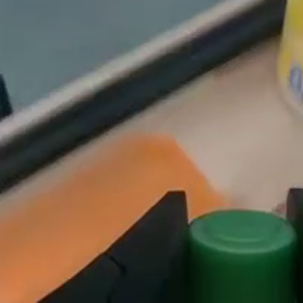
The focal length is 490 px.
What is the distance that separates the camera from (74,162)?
0.296 meters

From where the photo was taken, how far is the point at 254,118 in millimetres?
293

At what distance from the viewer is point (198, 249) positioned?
86 millimetres

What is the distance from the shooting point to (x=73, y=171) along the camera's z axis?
294mm

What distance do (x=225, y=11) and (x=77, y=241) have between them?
17.4 cm

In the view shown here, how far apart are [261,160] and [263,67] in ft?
0.221

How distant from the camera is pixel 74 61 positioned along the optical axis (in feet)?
4.846

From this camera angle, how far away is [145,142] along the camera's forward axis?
0.969ft

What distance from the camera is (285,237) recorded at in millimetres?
87

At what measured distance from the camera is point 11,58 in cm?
151.4

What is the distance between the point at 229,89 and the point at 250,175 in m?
0.060

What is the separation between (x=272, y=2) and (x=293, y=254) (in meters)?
0.262

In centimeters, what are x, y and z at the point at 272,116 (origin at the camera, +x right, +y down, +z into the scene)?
(7.4, -2.1, 29.2)

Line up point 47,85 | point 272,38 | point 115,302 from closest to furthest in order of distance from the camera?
1. point 115,302
2. point 272,38
3. point 47,85

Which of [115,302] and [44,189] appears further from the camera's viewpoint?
[44,189]

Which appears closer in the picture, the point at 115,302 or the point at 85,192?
the point at 115,302

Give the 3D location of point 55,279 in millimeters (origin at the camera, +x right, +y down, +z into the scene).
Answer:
(-49, 66, 265)

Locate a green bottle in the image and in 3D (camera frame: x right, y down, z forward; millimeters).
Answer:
(240,282), at (15, 22, 84)
